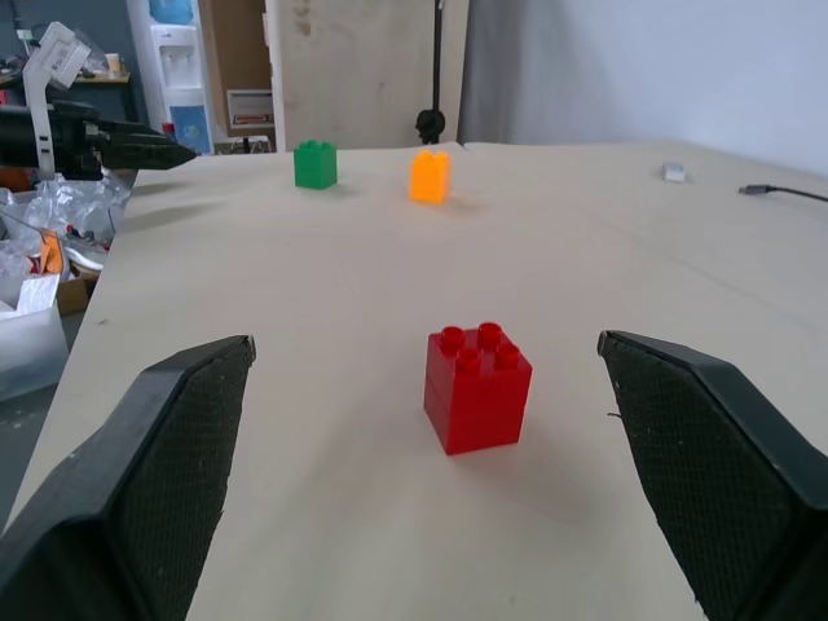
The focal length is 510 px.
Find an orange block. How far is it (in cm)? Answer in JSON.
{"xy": [430, 167], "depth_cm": 47.1}
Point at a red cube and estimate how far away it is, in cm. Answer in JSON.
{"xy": [479, 375], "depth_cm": 18.2}
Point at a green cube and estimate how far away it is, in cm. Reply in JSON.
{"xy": [315, 158], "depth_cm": 49.6}
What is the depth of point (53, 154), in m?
0.392
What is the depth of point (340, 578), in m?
0.153
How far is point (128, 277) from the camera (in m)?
0.327
